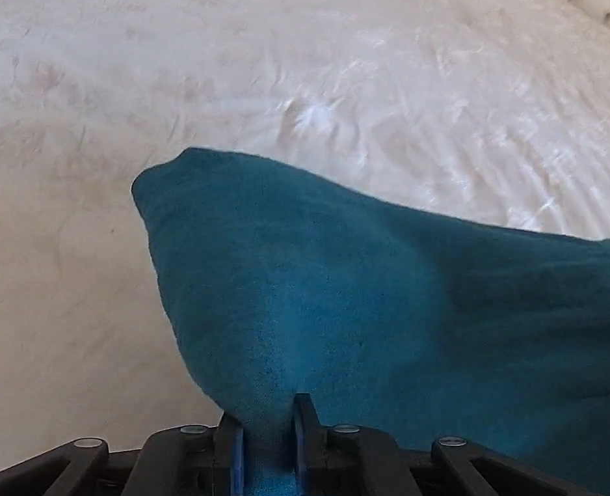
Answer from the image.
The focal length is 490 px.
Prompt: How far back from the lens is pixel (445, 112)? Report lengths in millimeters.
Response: 605

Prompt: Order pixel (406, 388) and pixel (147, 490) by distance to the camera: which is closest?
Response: pixel (147, 490)

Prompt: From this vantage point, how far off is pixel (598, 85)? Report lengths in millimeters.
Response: 1027

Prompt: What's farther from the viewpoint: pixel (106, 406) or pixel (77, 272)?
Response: pixel (77, 272)

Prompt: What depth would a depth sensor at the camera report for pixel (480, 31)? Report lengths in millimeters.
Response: 965

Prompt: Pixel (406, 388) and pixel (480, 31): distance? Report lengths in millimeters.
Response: 1015

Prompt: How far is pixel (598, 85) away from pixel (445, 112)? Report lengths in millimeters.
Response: 744

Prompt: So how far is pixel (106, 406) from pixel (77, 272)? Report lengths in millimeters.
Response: 99

